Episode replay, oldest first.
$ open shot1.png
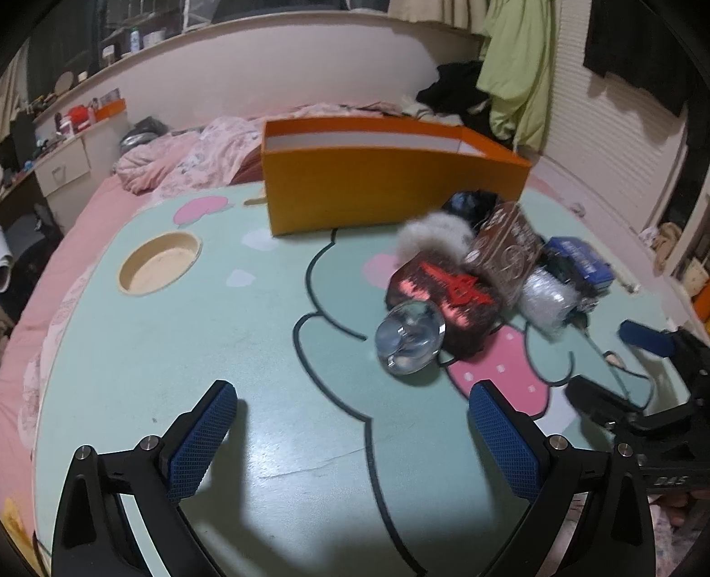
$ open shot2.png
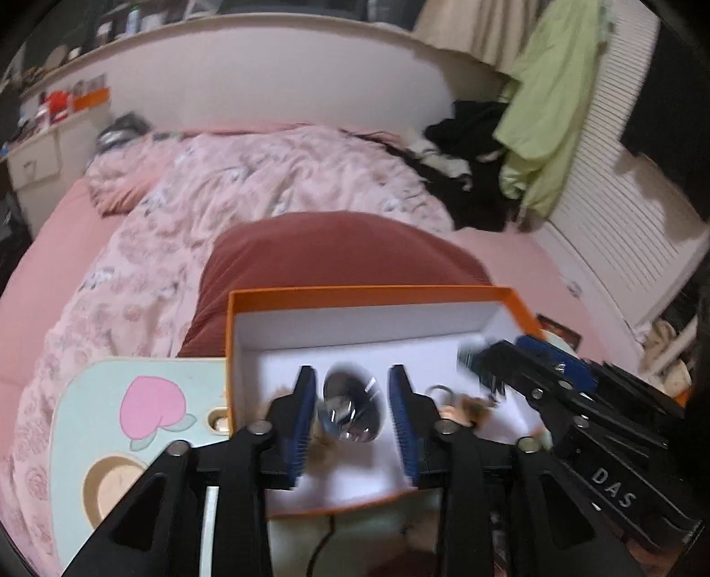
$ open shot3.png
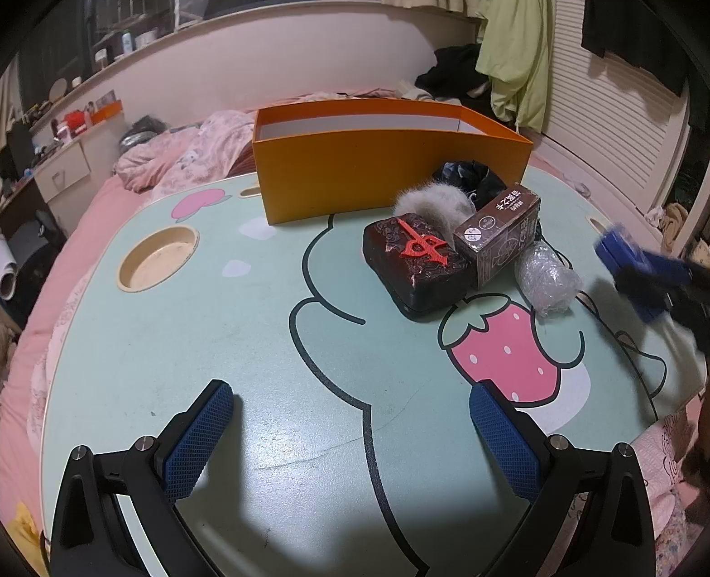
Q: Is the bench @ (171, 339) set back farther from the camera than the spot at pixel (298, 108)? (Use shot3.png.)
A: no
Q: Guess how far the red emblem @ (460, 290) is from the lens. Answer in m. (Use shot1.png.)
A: Its depth is about 0.132 m.
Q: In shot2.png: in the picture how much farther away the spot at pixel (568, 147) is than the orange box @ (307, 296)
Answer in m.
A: Estimated 0.516 m.
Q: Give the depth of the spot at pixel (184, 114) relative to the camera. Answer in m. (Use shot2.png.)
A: 0.832 m from the camera.
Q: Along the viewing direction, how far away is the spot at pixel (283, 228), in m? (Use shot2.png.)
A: That's 0.243 m.
